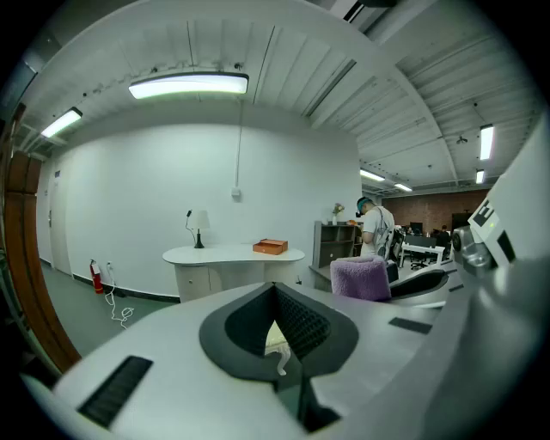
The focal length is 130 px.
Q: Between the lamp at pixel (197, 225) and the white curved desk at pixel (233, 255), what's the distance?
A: approximately 43.5 centimetres
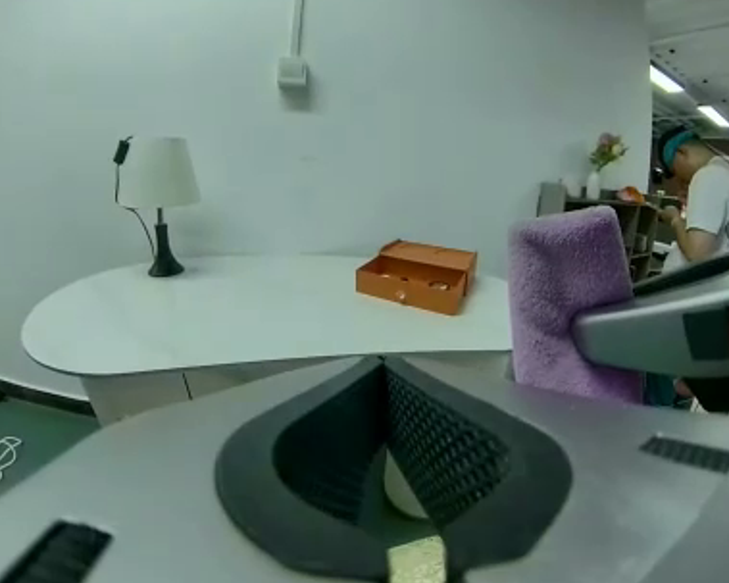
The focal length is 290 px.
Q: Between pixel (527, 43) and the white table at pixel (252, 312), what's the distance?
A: approximately 131.9 centimetres
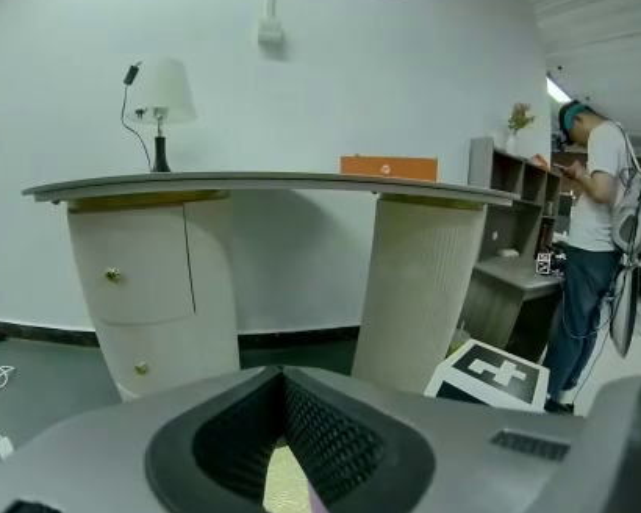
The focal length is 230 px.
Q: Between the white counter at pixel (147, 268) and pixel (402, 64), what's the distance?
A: approximately 118.7 centimetres
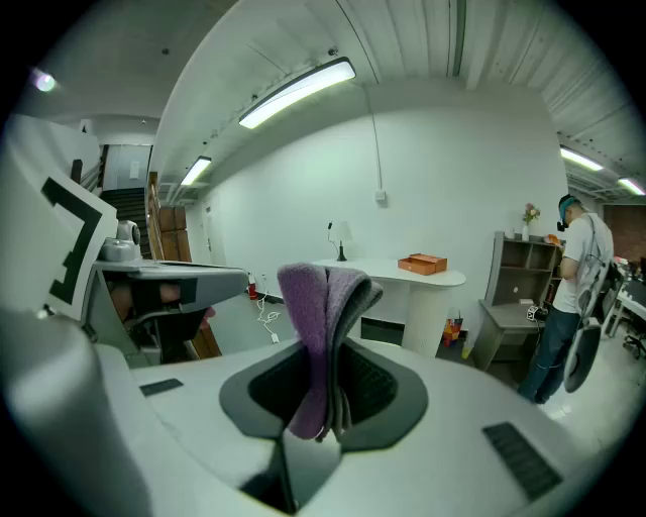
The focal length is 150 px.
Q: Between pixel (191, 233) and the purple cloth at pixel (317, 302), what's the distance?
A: approximately 596.1 centimetres
